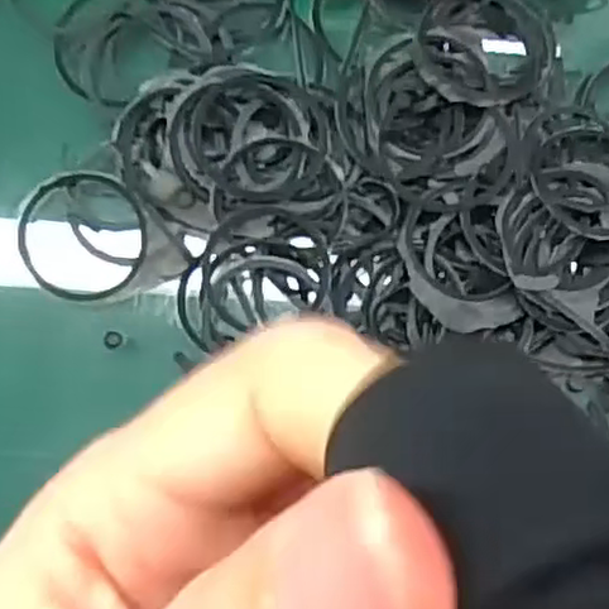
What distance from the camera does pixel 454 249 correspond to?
0.737 feet

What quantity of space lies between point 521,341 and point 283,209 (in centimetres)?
7.4

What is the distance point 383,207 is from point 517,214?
0.037 metres

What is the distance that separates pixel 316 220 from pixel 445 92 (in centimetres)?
4.9

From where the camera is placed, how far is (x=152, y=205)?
0.234 meters

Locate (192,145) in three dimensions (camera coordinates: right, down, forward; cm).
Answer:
(-2.8, -4.1, 22.7)

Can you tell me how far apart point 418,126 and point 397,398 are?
76mm

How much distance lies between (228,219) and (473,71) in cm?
7.8

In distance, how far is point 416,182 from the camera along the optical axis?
0.737ft

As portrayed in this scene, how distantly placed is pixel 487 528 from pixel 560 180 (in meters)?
0.099

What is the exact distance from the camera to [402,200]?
223mm

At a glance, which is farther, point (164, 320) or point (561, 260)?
point (164, 320)

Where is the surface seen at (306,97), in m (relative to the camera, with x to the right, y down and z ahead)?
(0.001, -0.056, 0.229)

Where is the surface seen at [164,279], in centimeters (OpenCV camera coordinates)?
(-3.7, -0.7, 23.6)

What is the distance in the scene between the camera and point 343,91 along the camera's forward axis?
0.231 m

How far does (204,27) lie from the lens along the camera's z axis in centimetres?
23.9

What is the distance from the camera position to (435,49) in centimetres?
22.8

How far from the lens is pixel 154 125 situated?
0.771 ft

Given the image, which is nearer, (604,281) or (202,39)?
(604,281)

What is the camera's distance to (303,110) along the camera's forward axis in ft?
0.747

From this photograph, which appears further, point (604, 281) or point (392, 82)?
point (392, 82)
